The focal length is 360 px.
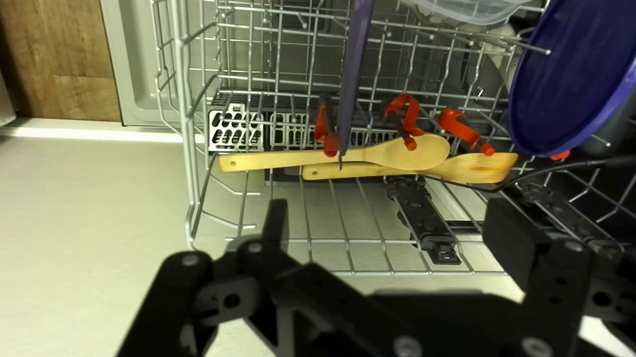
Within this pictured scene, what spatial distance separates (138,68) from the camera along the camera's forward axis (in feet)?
2.47

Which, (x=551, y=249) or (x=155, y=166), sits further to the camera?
(x=155, y=166)

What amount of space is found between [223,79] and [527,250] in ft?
2.40

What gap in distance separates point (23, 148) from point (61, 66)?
21.7 centimetres

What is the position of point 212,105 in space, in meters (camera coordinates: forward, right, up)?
(0.602, -0.177, 0.122)

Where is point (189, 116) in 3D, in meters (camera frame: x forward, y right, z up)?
(0.313, -0.113, 0.054)

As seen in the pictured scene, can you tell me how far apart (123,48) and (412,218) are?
25.07 inches

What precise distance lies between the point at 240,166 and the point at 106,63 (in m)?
0.65

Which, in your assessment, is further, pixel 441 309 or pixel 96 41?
pixel 96 41

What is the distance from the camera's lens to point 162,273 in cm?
10.2

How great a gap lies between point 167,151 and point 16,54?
442 millimetres

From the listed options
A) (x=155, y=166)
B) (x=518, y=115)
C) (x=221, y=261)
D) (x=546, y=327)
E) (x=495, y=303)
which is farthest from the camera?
(x=155, y=166)

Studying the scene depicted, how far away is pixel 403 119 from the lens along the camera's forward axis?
16.85 inches

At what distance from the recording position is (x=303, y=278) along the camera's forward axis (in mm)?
93

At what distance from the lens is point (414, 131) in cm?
41.6

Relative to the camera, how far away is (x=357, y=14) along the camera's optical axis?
10.73 inches

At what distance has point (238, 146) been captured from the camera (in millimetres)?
616

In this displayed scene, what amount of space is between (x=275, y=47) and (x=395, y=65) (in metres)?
0.27

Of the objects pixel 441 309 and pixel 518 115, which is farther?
pixel 518 115

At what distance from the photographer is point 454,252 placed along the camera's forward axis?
1.354 feet

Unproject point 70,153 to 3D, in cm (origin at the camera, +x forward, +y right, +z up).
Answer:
(79.9, -54.8, 5.7)

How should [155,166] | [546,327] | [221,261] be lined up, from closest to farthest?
[546,327]
[221,261]
[155,166]

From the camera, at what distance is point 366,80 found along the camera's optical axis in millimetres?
807
